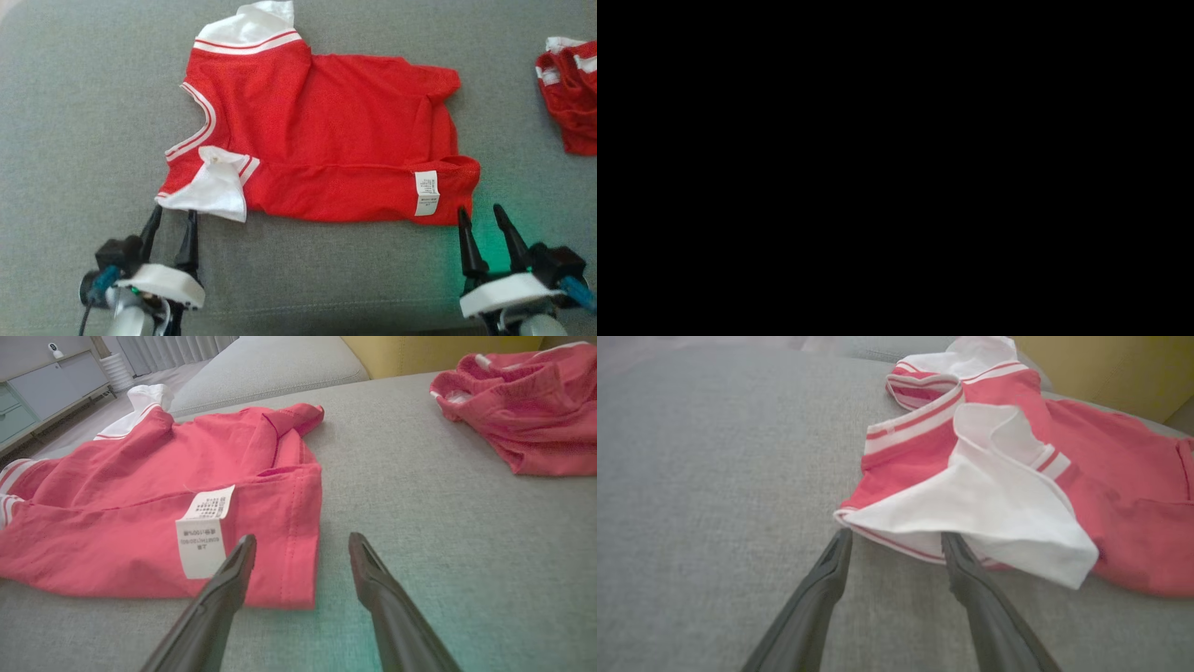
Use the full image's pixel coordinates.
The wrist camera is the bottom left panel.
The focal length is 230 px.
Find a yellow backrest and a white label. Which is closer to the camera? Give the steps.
Yellow backrest: at (443, 350), depth ≈ 43.1 cm
White label: at (203, 537), depth ≈ 12.5 cm
Compare the depths: 12.5 < 43.1
Closer to the camera: white label
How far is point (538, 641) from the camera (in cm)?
10.4
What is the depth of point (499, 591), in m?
0.120
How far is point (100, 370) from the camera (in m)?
2.348
